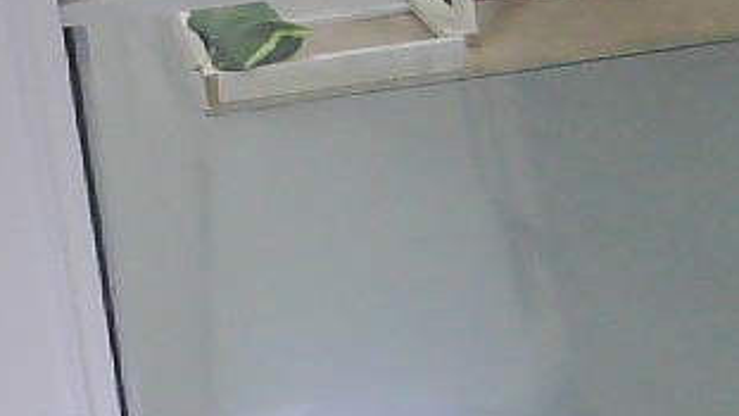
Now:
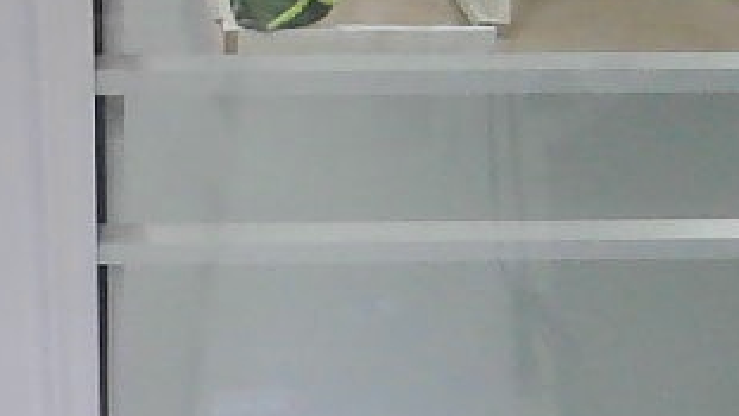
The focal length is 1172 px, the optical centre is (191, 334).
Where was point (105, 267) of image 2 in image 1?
[72, 32]
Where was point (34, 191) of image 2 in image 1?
out of view
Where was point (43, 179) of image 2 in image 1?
out of view
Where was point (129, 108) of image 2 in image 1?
out of view
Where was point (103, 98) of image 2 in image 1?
out of view
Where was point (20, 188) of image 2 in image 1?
out of view
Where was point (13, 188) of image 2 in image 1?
out of view
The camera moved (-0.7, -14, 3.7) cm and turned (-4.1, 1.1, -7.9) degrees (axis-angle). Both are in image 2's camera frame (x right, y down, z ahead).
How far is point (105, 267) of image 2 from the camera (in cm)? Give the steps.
Same point in image 1: (72, 32)
Lens distortion: small
With the camera's turn undone = (72, 32) rotated by (4.1, -1.1, 7.9) degrees = (96, -75)
Disparity in y = -75 - 267 = -342 px
Pixels from centre = -75 - 334 = -409 px
Depth = (focal length * move down - pixels from centre * move ahead) / disparity = (1172 * (-14) - (-409) * 3.7) / (-342) = (-16408 - (-1513.3)) / (-342) = -14894.7 / (-342) = 43.6 cm
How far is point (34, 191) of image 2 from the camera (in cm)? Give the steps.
Same point in image 1: out of view, so can't triangulate
Depth by eye ~ 40.4 cm
